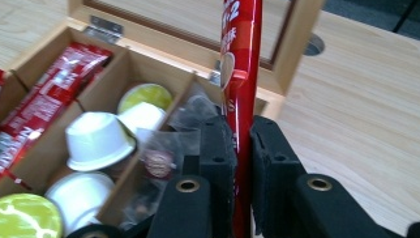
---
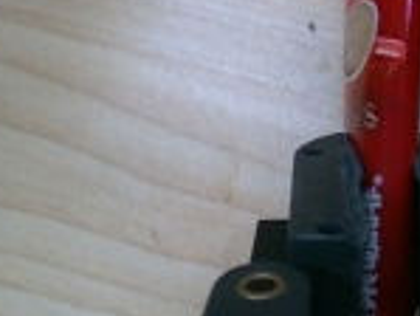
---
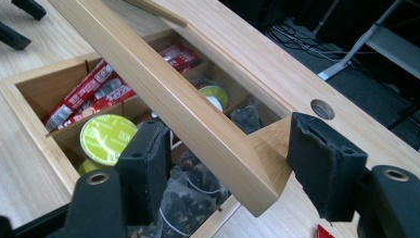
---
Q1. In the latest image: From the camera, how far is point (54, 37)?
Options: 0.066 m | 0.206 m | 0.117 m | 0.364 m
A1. 0.364 m

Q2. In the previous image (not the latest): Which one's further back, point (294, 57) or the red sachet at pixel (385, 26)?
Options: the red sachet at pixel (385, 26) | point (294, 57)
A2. point (294, 57)

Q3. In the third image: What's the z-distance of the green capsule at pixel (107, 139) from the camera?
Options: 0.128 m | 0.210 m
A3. 0.210 m

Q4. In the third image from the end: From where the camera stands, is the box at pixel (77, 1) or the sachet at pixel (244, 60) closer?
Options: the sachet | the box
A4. the sachet

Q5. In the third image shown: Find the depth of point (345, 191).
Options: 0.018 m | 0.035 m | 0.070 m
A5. 0.070 m

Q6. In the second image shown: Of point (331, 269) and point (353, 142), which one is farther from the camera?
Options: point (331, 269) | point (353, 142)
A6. point (353, 142)

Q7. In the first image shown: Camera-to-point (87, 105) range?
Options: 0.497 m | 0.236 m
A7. 0.236 m

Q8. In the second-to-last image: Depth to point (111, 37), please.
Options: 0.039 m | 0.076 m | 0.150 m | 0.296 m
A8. 0.150 m

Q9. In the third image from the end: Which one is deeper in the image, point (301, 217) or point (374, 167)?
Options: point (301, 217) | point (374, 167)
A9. point (374, 167)

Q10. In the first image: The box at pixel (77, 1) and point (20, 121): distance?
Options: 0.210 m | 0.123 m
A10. 0.123 m

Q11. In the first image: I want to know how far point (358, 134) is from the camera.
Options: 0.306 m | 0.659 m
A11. 0.306 m

